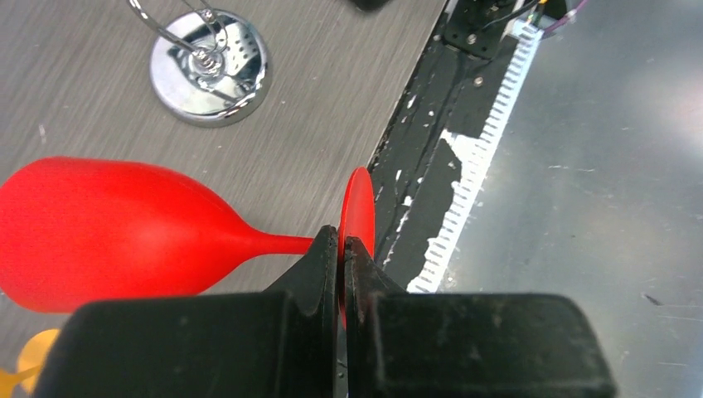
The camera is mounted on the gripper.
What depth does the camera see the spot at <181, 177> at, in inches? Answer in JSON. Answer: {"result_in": 7.3}
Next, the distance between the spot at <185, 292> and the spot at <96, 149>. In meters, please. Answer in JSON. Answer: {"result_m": 0.366}
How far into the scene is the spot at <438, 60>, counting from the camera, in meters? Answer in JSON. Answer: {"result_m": 0.456}
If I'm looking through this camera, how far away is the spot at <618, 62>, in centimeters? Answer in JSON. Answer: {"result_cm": 46.1}
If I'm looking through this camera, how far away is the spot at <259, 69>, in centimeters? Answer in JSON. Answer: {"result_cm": 42.9}
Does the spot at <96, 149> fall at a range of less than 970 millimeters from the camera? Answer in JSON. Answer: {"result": true}
